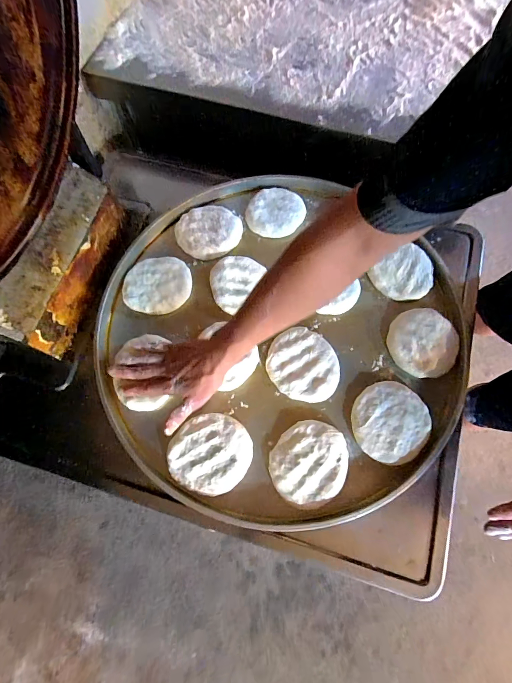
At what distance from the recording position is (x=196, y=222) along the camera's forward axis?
607 millimetres

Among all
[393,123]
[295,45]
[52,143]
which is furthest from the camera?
[295,45]

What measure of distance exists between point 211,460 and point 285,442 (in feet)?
0.35

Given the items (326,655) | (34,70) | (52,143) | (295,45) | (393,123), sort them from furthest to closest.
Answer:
1. (326,655)
2. (295,45)
3. (393,123)
4. (52,143)
5. (34,70)

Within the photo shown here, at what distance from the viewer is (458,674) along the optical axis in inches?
44.02

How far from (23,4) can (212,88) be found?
1.007ft

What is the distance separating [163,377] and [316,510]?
0.29m

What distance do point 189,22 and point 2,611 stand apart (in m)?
1.65

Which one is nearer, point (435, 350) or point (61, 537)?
point (435, 350)

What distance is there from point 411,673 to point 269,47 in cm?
177.4

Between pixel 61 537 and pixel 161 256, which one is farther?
pixel 61 537

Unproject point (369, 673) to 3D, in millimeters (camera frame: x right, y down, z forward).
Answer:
(363, 1057, 1063)

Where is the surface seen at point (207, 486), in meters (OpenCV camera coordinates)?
(-0.066, 0.200, 0.464)

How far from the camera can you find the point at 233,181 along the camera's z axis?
619 millimetres

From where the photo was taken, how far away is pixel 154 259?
1.916ft

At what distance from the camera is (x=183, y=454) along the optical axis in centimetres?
47.9

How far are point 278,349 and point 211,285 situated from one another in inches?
6.20

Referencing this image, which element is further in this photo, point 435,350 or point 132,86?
point 132,86

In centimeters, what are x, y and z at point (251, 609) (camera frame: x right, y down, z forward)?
(-1.5, 85.8, 107.4)

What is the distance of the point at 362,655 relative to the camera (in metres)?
1.09

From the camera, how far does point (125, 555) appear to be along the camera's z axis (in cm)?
111.9

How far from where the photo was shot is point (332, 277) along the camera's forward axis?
1.208ft

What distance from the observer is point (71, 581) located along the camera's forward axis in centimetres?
106.6
